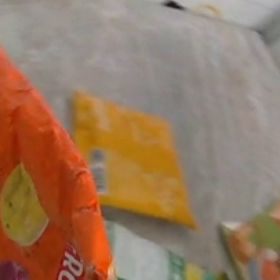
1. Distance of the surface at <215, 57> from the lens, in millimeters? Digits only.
806
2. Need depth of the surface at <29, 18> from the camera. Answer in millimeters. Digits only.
573
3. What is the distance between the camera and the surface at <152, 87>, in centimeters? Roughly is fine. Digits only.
65
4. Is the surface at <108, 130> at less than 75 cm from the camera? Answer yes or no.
Yes
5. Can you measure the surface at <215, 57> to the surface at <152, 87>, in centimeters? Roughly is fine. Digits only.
19
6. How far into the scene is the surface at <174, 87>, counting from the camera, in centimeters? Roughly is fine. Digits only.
69
